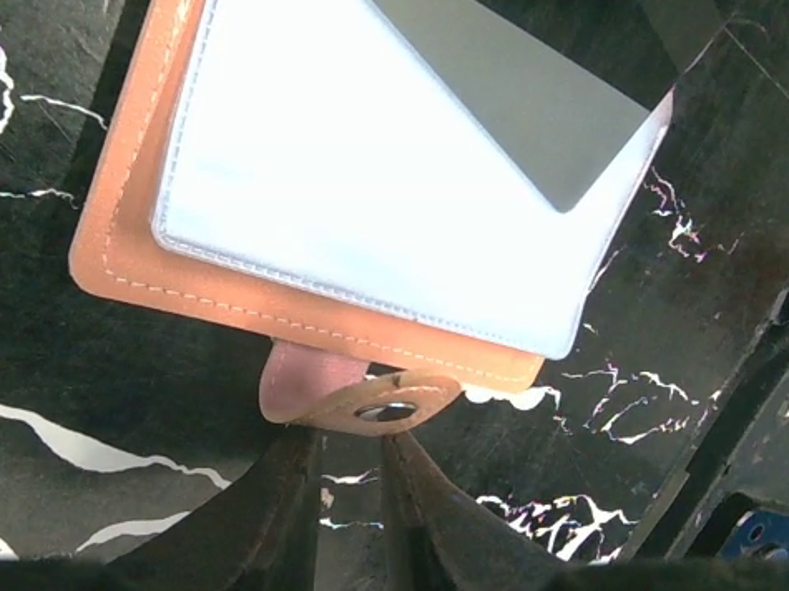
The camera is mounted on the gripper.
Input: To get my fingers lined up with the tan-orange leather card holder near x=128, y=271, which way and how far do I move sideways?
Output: Left: 3.4 centimeters.
